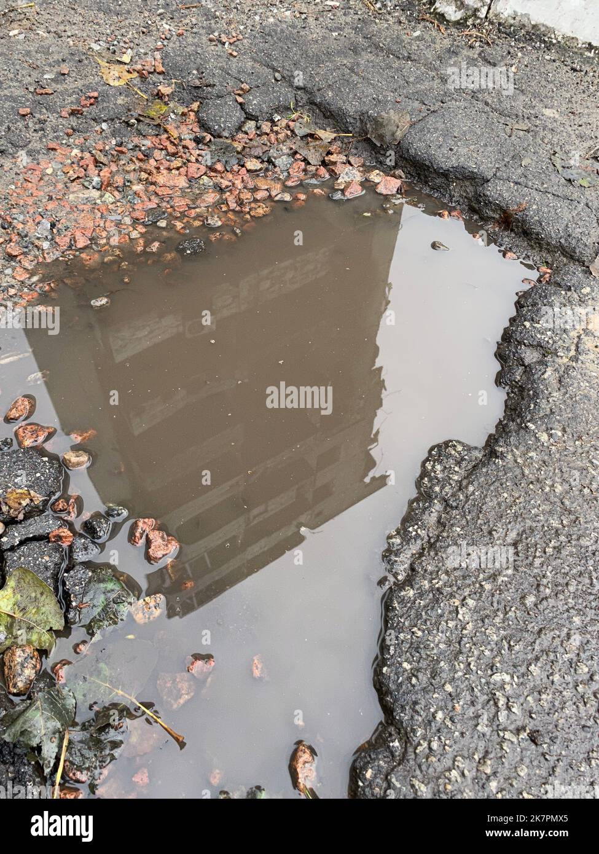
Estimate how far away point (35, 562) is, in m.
0.628
